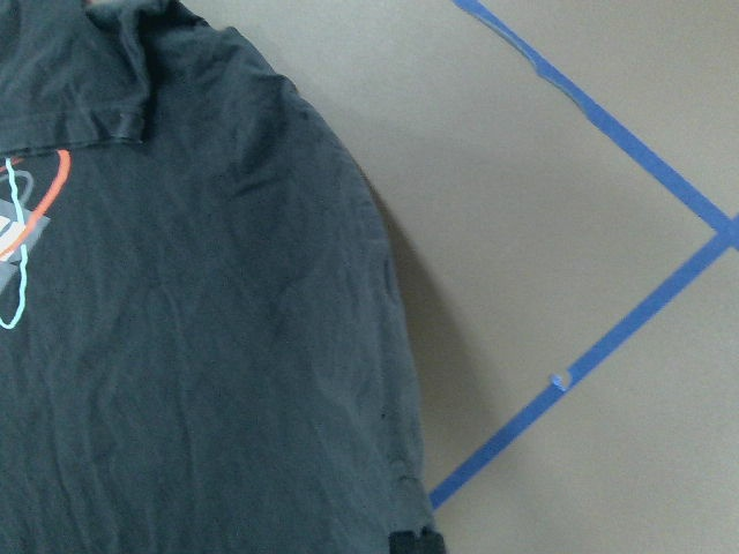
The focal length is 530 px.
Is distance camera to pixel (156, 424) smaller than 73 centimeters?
Yes
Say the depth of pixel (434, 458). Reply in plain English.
34.2 centimeters.
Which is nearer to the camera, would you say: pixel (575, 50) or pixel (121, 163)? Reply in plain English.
The closer one is pixel (575, 50).
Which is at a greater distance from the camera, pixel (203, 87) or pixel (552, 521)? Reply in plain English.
Farther: pixel (203, 87)
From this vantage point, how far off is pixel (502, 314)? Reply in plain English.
Maybe 33.0 centimeters.
